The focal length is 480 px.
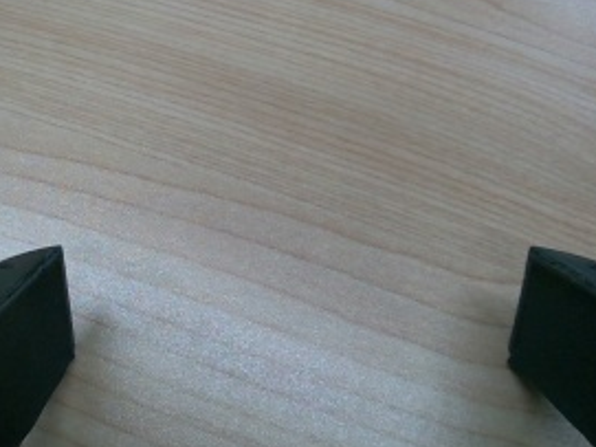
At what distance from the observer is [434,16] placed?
150 millimetres

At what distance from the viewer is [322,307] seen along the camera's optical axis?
4.05 inches

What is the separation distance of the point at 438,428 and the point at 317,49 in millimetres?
103

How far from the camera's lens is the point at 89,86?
0.126 metres

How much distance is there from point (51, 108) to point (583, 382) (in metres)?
0.130

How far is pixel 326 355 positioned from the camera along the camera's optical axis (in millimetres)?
98

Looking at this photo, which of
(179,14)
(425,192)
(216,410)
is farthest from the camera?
(179,14)

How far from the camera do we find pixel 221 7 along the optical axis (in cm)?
14.5

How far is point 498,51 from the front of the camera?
5.71 inches

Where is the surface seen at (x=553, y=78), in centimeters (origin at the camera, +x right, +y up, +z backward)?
(7.0, 4.0, -14.1)

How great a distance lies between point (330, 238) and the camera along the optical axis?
0.111 metres

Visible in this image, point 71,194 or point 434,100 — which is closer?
point 71,194

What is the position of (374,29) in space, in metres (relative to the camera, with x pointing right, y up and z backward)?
(0.022, 0.057, -0.146)

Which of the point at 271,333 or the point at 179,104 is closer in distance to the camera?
the point at 271,333

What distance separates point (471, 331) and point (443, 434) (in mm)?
22

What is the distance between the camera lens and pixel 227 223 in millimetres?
110

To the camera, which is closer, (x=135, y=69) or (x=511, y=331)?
(x=511, y=331)

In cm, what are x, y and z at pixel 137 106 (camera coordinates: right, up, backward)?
(-4.3, 3.1, -12.4)

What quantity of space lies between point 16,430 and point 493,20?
16.0 centimetres

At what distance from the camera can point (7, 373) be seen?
6.1cm

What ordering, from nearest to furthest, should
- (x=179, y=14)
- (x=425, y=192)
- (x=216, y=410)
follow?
(x=216, y=410)
(x=425, y=192)
(x=179, y=14)

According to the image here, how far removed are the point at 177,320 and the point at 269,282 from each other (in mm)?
21

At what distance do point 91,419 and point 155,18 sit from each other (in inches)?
4.44
